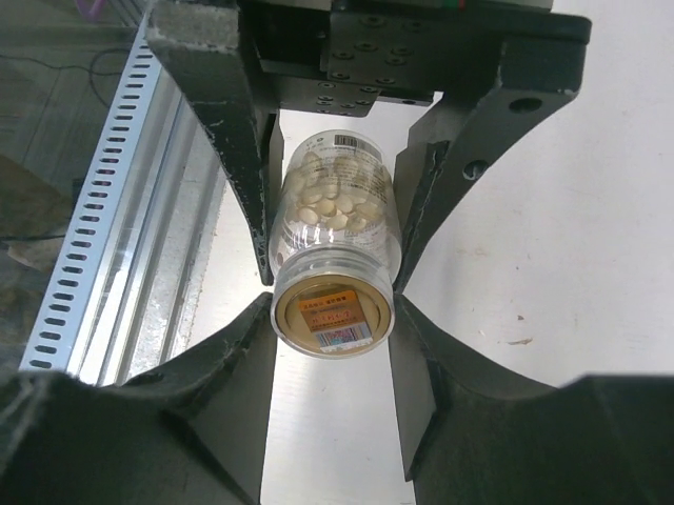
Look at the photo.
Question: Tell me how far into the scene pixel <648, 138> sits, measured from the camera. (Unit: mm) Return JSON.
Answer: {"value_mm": 308}

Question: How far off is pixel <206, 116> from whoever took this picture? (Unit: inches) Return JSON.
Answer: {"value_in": 4.6}

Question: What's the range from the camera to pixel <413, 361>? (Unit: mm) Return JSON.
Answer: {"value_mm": 103}

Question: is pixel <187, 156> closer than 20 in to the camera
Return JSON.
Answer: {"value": true}

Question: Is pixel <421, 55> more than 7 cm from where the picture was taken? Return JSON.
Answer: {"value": true}

